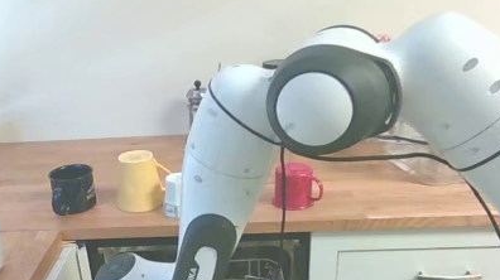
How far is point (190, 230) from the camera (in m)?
0.618
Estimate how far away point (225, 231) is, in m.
0.601
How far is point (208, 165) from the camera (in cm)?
60.4
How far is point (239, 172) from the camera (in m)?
0.598
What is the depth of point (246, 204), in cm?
61.6
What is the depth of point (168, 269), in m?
0.749
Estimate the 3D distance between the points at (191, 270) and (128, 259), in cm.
16.1
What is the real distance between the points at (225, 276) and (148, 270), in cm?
15.6
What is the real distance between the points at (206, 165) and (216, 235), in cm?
8.4
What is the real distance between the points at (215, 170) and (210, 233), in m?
0.076
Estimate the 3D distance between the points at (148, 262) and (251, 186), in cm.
22.7
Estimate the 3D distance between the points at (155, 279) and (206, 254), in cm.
15.6
